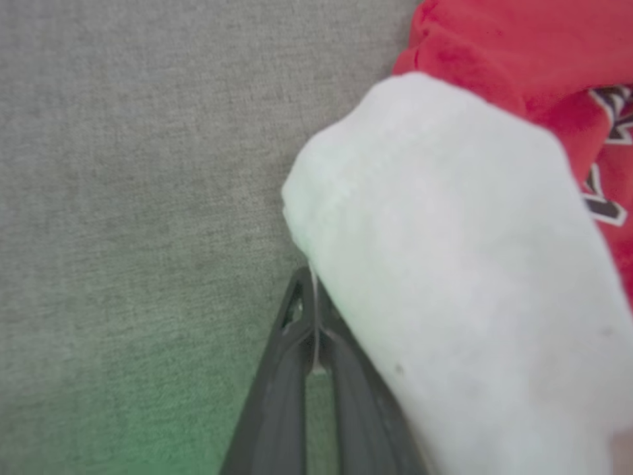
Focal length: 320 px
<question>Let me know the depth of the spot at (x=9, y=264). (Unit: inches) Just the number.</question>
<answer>3.6</answer>
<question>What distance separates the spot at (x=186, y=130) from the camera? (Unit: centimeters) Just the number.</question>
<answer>10.8</answer>
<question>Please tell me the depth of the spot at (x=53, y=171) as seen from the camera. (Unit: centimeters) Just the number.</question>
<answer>10.0</answer>
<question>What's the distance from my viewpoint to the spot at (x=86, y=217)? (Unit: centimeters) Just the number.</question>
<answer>9.8</answer>
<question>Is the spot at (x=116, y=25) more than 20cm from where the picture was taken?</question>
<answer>no</answer>
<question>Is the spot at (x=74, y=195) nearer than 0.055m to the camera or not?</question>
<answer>no</answer>
